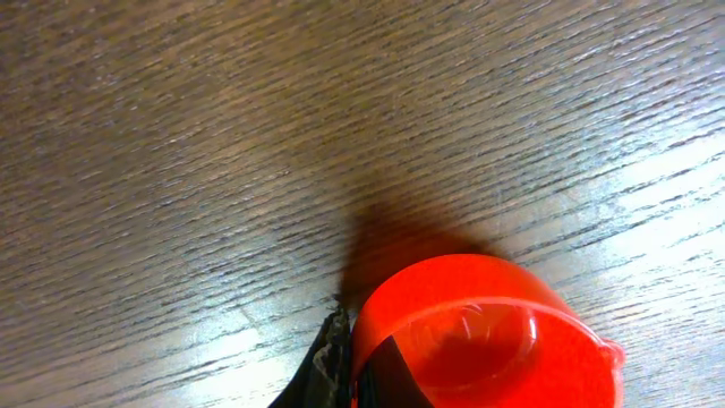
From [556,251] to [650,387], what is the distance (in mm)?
64

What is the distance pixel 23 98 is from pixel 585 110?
12.2cm

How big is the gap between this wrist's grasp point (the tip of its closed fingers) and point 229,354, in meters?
0.04

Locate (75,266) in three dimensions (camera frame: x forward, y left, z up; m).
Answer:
(0.096, 0.076, -0.016)

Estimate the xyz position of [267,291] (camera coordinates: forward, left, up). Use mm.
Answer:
(99, 26, -23)

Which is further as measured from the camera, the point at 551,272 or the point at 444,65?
the point at 551,272

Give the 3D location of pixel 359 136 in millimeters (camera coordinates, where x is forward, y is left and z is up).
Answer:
(83, 1, 15)

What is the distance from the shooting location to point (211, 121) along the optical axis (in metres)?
0.08

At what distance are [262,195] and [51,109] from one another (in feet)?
0.16

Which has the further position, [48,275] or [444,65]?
[48,275]

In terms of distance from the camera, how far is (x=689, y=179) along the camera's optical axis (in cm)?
8.7

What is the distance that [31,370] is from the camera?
4.33 inches

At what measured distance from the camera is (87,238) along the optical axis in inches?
3.64

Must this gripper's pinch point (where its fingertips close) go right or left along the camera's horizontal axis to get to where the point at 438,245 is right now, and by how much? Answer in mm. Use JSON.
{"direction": "right", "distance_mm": 20}

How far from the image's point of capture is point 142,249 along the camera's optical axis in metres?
0.09

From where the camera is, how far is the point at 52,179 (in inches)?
3.39

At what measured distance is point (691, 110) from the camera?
8.0cm

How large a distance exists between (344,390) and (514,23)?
3.02 inches

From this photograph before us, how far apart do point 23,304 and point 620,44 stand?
16.1cm

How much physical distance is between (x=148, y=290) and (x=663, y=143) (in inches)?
5.22

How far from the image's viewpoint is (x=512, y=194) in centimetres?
8.8

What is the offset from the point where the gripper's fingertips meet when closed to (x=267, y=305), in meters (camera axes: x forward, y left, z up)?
(0.005, 0.025, 0.006)

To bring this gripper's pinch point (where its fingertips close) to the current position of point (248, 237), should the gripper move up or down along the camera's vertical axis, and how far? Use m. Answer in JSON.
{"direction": "up", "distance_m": 0.026}

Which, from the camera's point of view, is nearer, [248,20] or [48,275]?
[248,20]

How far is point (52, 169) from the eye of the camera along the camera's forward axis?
0.09m
